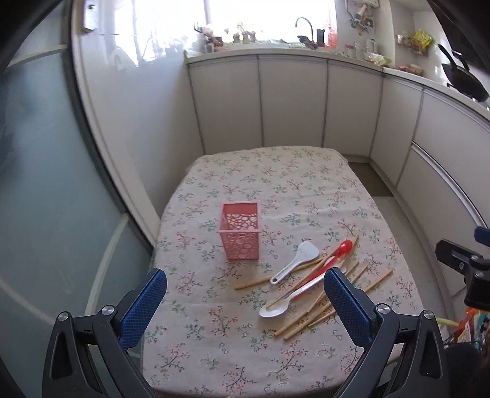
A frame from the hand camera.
The estimate for the length of the pink perforated utensil holder is 12 cm.
Side to side, the width of the pink perforated utensil holder is about 7 cm.
Out of the pink perforated utensil holder and the white spoon at pixel [307, 252], closest to the camera is the pink perforated utensil holder.
The wooden chopstick at pixel [259, 281] and the white spoon at pixel [307, 252] sit about 12 cm from each other.
